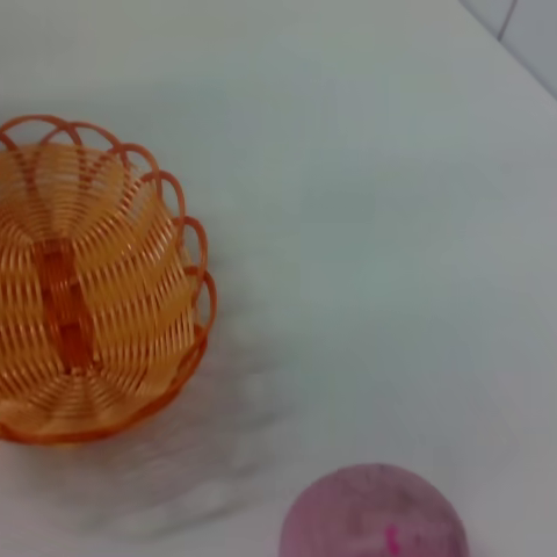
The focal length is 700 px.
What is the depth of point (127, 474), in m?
0.283
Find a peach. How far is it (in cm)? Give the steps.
Pixel: (374, 515)
Opposite edges: (289, 510), (454, 510)
Span in pixels = 454 − 289 = 165 px
True span ≈ 5.8 cm
Depth = focal length × true span ÷ span in pixels = 700 × 5.8 ÷ 165 = 24.6 cm
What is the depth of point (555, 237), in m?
0.382
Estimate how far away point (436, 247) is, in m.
0.372
